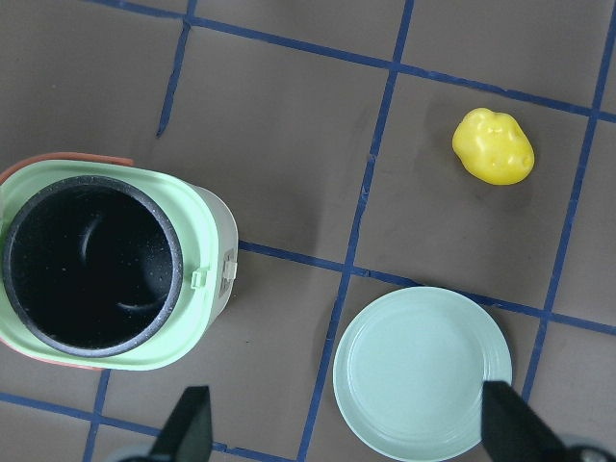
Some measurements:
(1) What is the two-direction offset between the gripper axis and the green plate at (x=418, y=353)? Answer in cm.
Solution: right 11.3 cm / down 11.8 cm
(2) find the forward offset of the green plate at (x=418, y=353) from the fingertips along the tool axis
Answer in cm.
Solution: roughly 34.9 cm
